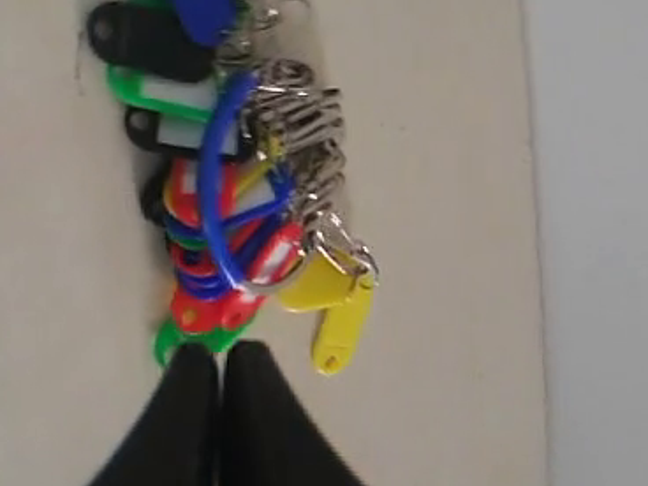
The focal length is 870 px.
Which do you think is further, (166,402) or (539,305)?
(539,305)

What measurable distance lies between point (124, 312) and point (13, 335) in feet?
0.138

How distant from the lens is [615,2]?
0.397m

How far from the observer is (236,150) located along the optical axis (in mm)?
297

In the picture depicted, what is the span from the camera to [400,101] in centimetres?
38.5

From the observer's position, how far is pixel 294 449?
3.54 inches

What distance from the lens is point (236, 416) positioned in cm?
9.7

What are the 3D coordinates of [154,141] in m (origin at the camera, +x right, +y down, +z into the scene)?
(-0.057, -0.034, 0.289)

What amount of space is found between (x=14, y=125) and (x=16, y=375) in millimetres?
84

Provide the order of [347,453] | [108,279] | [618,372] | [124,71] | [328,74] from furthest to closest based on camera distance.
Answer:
[618,372] > [347,453] > [328,74] > [108,279] > [124,71]

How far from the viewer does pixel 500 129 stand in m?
0.438

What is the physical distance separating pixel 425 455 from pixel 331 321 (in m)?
0.116

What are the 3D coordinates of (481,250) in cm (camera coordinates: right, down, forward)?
(7.8, 0.3, 44.9)

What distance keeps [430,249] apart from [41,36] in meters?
0.221

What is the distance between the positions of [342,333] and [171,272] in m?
0.097

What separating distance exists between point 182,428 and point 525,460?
0.463 metres

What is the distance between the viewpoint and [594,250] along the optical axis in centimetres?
46.1

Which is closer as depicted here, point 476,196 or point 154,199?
point 154,199

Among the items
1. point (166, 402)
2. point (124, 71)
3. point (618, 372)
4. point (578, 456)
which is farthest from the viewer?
point (578, 456)

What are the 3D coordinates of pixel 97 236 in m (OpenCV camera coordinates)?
(-0.078, -0.002, 0.295)

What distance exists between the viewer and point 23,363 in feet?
0.943

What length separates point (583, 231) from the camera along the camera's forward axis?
1.510 feet

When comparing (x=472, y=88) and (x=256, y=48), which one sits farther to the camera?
(x=472, y=88)
